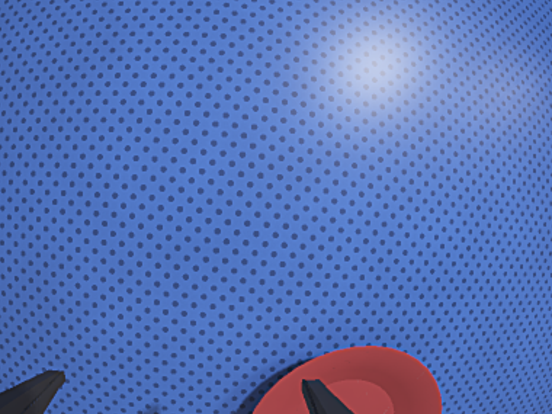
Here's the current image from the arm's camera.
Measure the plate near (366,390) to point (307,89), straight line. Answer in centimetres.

21.3 cm

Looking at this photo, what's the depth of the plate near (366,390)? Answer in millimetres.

249 mm

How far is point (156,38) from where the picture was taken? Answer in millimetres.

229 mm

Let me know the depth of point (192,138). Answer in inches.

9.2 in

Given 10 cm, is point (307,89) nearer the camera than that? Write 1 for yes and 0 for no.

0

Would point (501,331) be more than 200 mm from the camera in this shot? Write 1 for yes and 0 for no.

1

